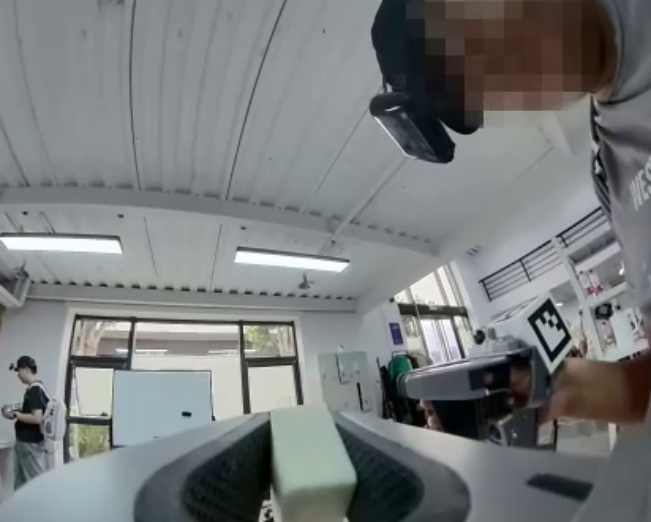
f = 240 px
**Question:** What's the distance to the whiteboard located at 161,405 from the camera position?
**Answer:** 204 centimetres

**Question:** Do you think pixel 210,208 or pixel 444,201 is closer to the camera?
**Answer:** Pixel 210,208

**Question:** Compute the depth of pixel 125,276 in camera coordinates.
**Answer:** 227 centimetres

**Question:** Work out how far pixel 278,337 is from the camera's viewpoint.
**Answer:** 367 centimetres

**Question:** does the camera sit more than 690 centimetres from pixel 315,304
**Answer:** No

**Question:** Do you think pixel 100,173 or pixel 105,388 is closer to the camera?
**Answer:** Pixel 100,173

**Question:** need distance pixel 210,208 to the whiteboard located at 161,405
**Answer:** 233 centimetres

